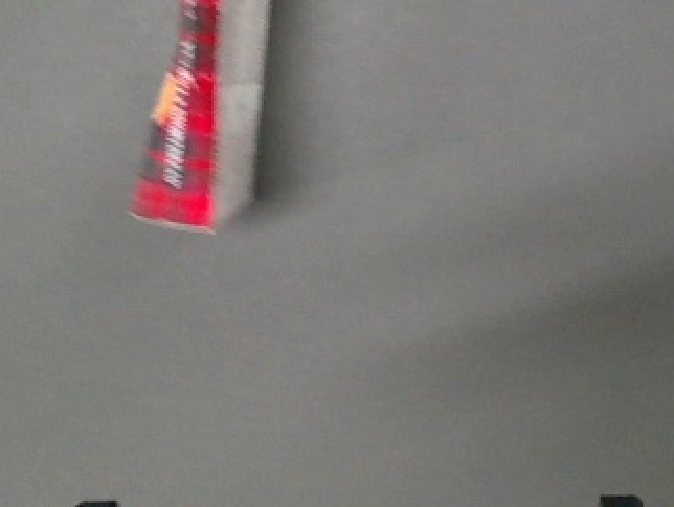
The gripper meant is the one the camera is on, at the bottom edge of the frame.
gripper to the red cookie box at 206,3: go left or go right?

left

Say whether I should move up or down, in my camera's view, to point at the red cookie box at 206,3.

up

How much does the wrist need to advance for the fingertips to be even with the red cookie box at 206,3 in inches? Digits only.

9.8

